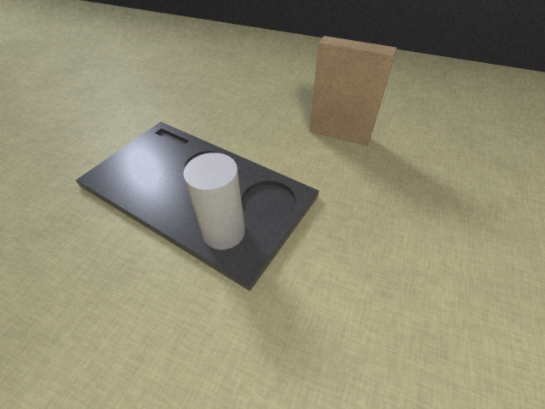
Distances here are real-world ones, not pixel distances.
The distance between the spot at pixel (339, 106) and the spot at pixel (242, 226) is 0.16 metres.
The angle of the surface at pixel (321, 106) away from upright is 0 degrees.
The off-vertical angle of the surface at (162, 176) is 90 degrees.
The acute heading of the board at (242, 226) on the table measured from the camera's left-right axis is 32 degrees.
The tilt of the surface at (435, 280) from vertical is 90 degrees.
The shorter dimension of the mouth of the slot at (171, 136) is 0.01 metres.
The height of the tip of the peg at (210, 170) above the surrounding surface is 0.07 metres.
